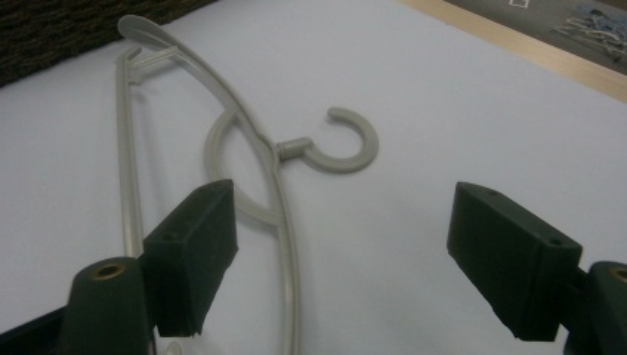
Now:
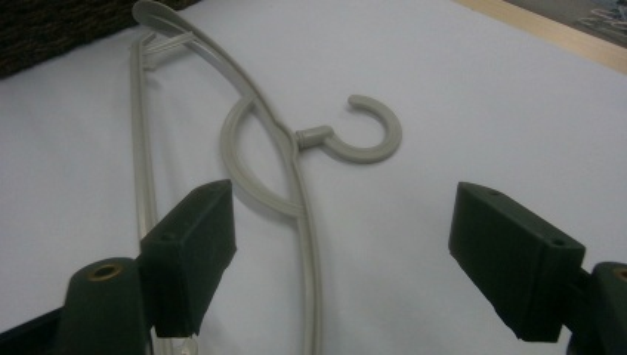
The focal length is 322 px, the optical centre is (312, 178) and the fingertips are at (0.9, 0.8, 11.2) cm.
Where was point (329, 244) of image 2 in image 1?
[308, 251]
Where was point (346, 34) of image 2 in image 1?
[326, 48]
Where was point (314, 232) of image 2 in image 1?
[294, 240]
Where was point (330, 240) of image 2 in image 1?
[309, 247]
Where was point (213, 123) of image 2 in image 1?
[197, 136]
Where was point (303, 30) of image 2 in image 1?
[285, 44]
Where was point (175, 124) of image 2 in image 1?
[160, 137]
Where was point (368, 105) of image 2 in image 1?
[347, 117]
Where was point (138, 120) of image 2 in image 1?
[123, 133]
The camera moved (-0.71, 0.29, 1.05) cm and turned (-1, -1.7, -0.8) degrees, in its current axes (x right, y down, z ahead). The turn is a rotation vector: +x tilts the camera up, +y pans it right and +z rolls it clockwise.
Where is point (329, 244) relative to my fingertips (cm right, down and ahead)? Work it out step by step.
Same point in image 1: (308, 251)
Lens distortion: small
Corrected for the turn = (308, 251) rotated by (1, 1.7, 0.8) degrees = (317, 245)
Shift in x = 317 - 329 = -12 px
Pixels from centre = 317 - 312 = 5 px
Depth = (focal length * move right - pixels from centre * move ahead) / shift = (322 * (-0.71) - 5 * 1.05) / (-12) = (-228.62 - 5.25) / (-12) = -233.87 / (-12) = 19.5 cm
Right of the camera = (x - centre x) * depth / focal length = (329 - 312) * 19.5 / 322 = 1.0 cm
Down from the camera = (y - centre y) * depth / focal length = (244 - 178) * 19.5 / 322 = 4.0 cm
From the fingertips = (right, down, depth) - fingertips = (1.0, 4.0, 19.5) - (0.9, 0.8, 11.2) = (0.1, 3.2, 8.3) cm
Between the fingers? no
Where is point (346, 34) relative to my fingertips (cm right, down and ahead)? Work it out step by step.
Same point in image 1: (326, 48)
Lens distortion: small
Corrected for the turn = (326, 48) rotated by (1, 1.7, 0.8) degrees = (338, 41)
Shift in x = 338 - 346 = -8 px, too small to triangulate
Depth ~ 31.9 cm
Right of the camera = (x - centre x) * depth / focal length = (346 - 312) * 31.9 / 322 = 3.4 cm
Down from the camera = (y - centre y) * depth / focal length = (34 - 178) * 31.9 / 322 = -14.3 cm
From the fingertips = (right, down, depth) - fingertips = (3.4, -14.3, 31.9) - (0.9, 0.8, 11.2) = (2.5, -15.1, 20.7) cm
Between the fingers? no
